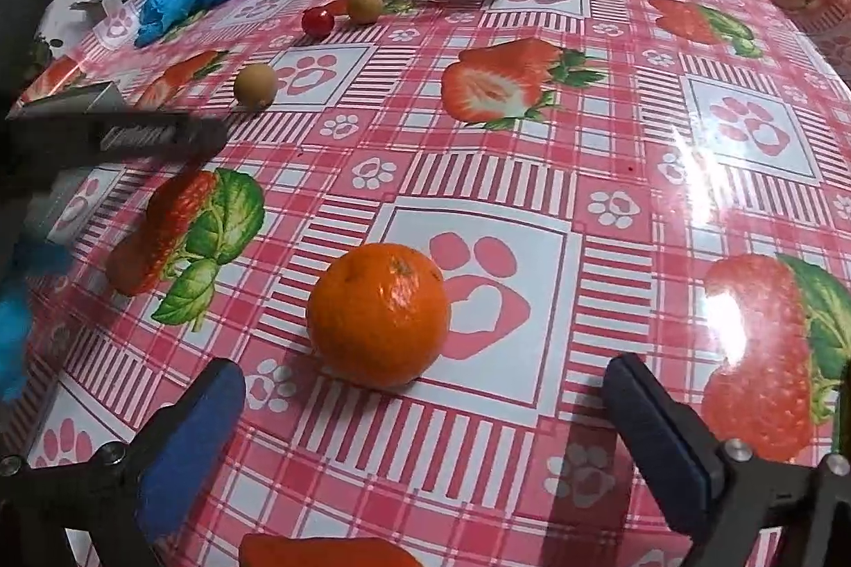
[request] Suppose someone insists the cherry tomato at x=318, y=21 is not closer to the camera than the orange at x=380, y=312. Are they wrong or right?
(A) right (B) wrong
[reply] A
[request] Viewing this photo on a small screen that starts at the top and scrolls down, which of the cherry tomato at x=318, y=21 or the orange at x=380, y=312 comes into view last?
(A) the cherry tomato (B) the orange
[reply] B
